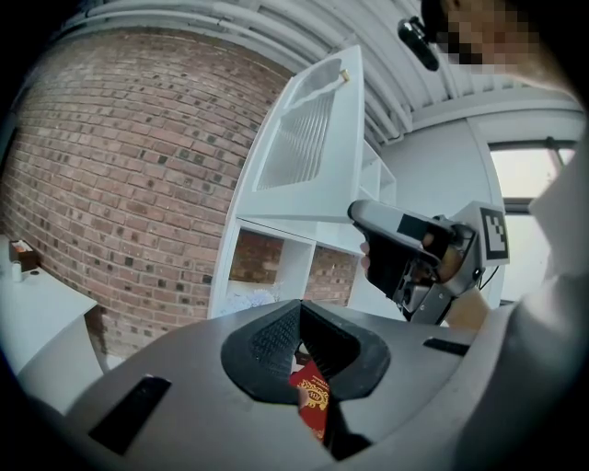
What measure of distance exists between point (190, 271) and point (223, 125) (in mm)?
737

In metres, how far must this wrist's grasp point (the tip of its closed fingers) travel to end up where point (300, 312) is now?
0.015

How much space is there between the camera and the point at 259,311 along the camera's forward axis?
8.6cm

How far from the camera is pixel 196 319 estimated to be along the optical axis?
0.527m

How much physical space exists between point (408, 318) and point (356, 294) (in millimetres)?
1057

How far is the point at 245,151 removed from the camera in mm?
631

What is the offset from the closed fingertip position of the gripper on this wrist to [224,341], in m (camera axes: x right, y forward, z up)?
(-0.042, -0.060, 0.003)

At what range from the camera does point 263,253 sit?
2.317ft

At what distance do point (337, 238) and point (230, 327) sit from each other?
89.6cm

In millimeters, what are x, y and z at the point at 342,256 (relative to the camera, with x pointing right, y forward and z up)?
(354, 1044, -180)

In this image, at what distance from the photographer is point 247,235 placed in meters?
0.657

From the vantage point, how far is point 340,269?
1035 mm

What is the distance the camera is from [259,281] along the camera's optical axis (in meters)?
0.695

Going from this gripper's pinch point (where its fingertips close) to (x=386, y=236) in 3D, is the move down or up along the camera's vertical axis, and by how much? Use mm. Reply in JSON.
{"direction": "up", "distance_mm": 50}

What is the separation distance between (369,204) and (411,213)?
4.3cm

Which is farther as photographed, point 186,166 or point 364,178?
point 364,178

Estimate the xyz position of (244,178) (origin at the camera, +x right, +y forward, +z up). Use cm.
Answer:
(-14.5, 35.0, 15.1)

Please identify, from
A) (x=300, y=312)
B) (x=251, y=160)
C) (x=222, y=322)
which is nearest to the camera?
(x=222, y=322)

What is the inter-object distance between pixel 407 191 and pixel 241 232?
141.5cm

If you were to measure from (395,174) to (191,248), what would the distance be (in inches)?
69.44

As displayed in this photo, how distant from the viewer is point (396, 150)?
122.6cm

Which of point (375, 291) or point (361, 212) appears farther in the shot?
point (375, 291)

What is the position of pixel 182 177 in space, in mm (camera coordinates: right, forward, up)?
(-509, 487, 249)

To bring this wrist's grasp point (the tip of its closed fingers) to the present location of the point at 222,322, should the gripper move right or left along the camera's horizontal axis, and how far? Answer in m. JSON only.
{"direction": "left", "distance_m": 0.052}

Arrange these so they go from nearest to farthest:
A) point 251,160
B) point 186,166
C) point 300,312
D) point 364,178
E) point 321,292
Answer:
point 300,312, point 251,160, point 186,166, point 364,178, point 321,292

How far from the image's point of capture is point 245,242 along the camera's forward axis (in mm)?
654

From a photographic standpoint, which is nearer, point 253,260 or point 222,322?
point 222,322
